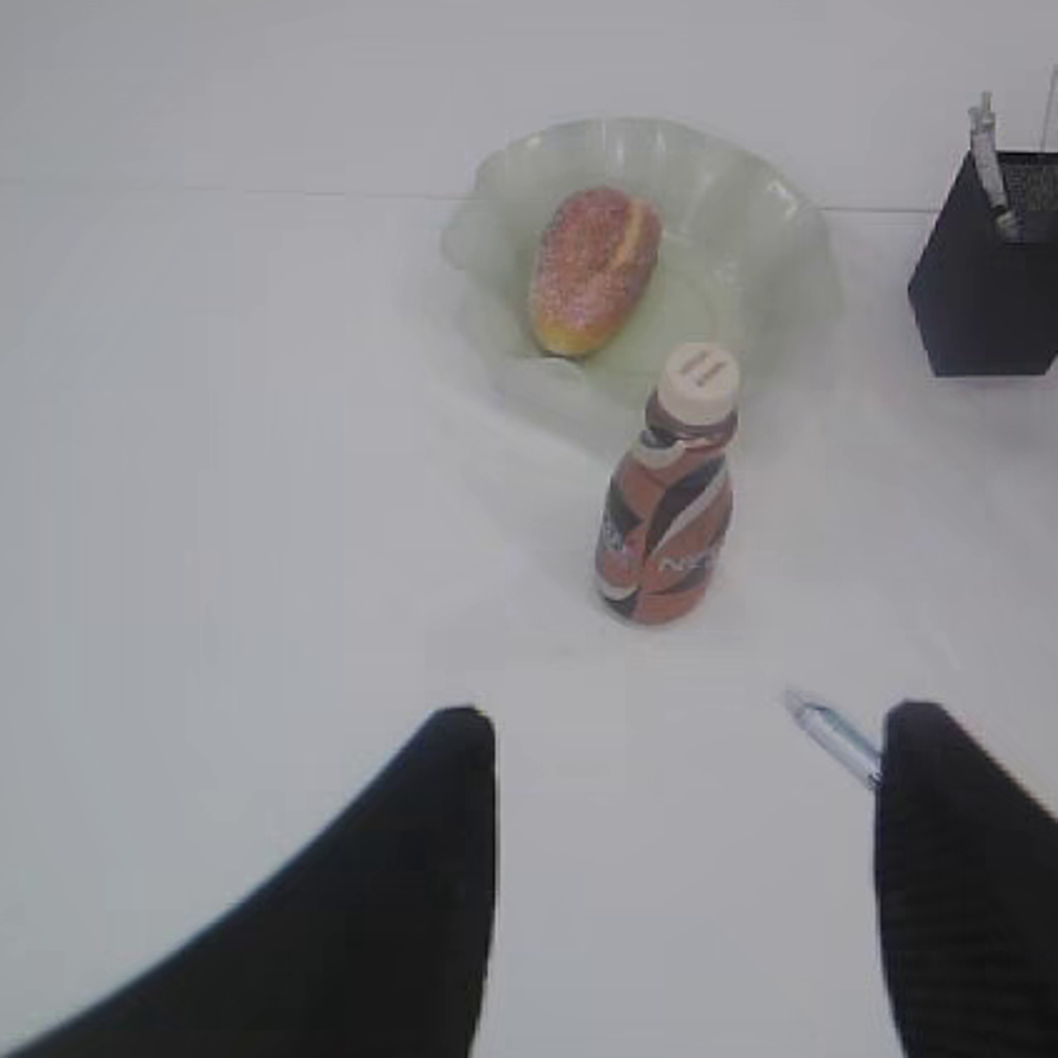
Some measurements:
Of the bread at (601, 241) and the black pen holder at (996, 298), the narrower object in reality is the bread.
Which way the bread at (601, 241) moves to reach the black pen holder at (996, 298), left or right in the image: right.
